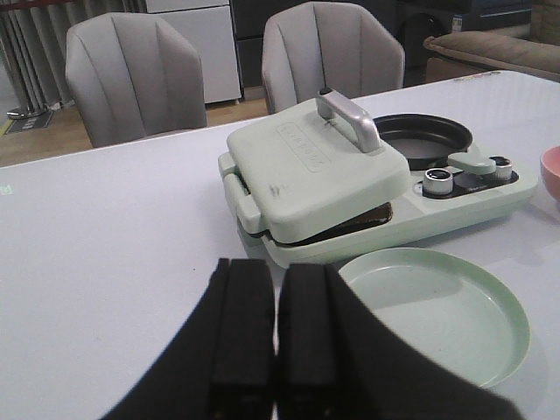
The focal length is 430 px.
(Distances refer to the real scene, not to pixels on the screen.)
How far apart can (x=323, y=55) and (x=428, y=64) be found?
2.321ft

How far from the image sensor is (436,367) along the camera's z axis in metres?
0.07

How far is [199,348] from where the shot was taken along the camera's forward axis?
0.08 meters

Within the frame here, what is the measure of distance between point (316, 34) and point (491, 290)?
47.09 inches

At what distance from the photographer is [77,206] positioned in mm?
681

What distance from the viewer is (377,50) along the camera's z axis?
141.5 centimetres

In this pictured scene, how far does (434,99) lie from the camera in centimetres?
97.8

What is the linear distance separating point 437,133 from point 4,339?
620 mm

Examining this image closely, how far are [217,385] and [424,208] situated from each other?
0.45 metres

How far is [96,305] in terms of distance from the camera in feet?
1.58

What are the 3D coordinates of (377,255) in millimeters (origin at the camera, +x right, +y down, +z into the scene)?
(109, 72, 482)

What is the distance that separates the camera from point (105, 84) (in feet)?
5.24

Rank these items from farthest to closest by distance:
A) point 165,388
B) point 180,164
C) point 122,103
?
point 122,103
point 180,164
point 165,388

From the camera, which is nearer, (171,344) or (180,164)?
(171,344)

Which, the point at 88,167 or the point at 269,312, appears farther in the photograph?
the point at 88,167

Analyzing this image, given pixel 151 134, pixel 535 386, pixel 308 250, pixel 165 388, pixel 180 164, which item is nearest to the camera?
pixel 165 388

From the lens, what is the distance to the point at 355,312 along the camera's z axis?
89mm

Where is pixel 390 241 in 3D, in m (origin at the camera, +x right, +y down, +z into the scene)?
(0.124, 0.058, 0.483)

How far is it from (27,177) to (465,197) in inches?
29.04

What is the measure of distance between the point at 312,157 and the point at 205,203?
228 millimetres

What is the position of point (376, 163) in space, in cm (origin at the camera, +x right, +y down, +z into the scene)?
(10.2, -2.9, 45.6)

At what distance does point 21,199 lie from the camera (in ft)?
2.36

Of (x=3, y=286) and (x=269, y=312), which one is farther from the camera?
(x=3, y=286)
